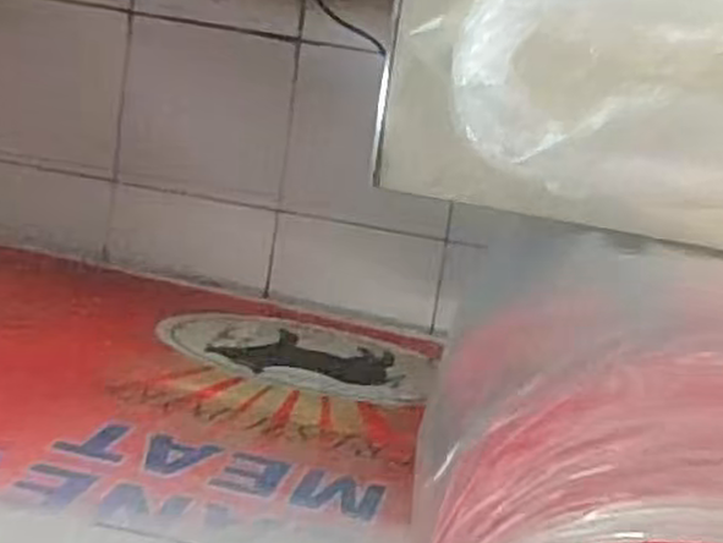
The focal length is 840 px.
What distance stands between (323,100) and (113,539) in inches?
35.92

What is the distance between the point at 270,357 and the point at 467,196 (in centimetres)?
66.8

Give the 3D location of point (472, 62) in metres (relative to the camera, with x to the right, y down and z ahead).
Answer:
(0.074, -0.139, 0.540)

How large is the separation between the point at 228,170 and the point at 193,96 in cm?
15.0

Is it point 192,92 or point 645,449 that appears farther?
point 192,92

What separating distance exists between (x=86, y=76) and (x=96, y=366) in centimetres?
71.1

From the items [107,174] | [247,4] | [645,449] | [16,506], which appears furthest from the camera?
[107,174]

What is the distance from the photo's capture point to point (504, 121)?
0.558m

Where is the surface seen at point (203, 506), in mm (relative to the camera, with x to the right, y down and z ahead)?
(-141, 220, 884)

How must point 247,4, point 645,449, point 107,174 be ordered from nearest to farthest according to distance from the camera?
1. point 645,449
2. point 247,4
3. point 107,174

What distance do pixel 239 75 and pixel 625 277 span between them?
1086mm

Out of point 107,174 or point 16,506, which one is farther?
point 107,174

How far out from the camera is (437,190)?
0.667 metres

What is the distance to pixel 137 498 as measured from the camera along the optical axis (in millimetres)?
882

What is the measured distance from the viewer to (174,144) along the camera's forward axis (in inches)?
64.64

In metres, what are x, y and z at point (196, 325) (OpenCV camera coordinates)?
(-0.231, 0.072, 1.328)

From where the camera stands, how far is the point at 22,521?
0.823 m

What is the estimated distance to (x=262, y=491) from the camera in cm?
91.9

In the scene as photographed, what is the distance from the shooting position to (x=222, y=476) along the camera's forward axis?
0.935 m

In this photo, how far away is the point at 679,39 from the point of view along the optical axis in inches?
19.78

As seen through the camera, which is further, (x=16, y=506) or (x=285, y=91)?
(x=285, y=91)

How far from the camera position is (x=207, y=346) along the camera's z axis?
4.173 ft

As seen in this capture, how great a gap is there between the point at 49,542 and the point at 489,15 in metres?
0.579
